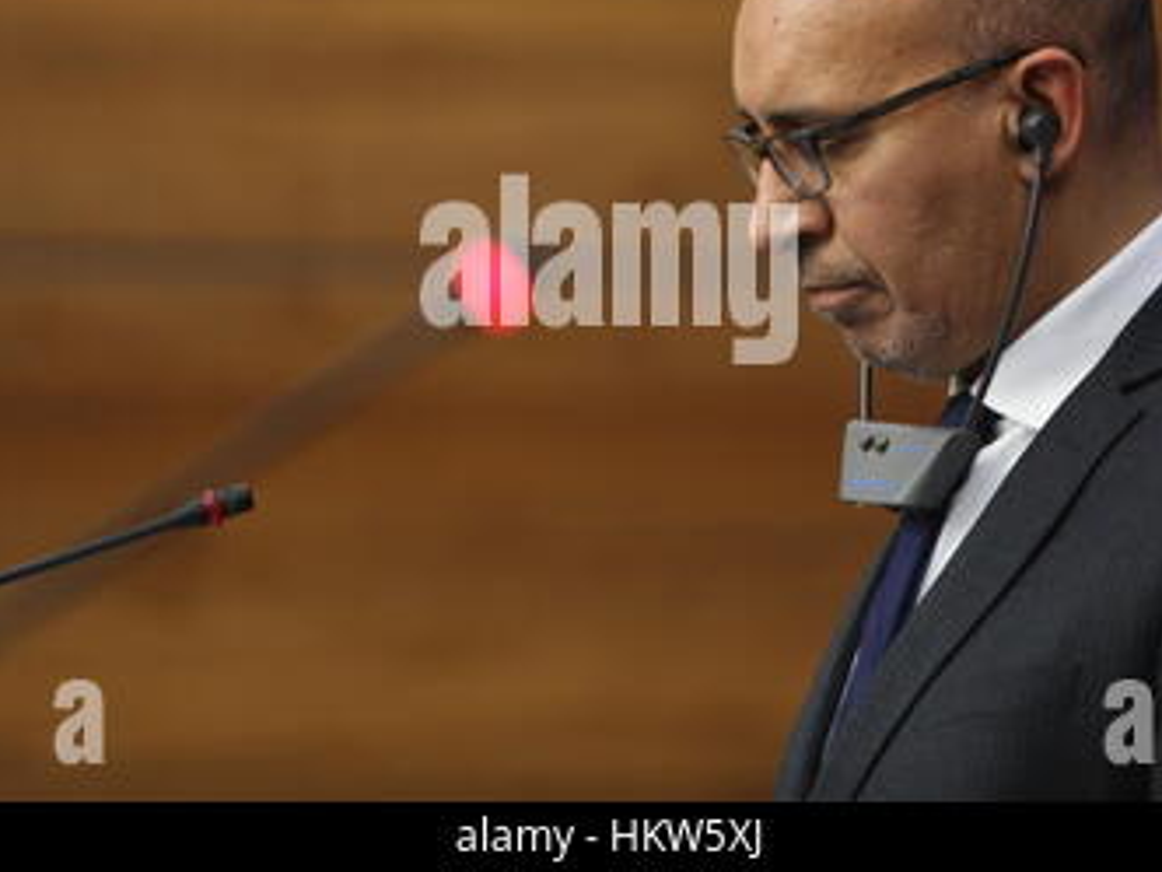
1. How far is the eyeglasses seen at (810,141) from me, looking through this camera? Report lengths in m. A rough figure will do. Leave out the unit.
1.3
